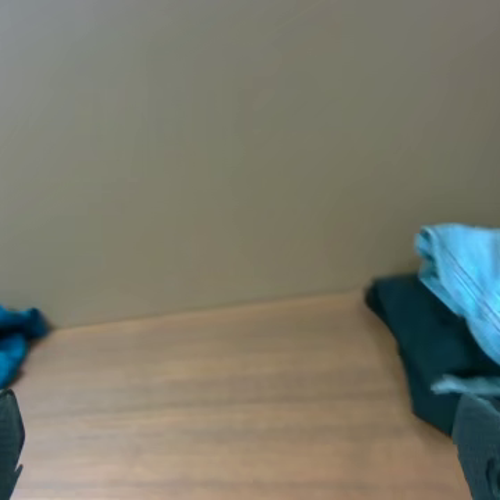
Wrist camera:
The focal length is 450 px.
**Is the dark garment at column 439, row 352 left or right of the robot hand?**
right

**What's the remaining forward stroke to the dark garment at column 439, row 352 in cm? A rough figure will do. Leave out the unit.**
25

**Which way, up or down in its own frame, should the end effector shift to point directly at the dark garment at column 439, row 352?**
down

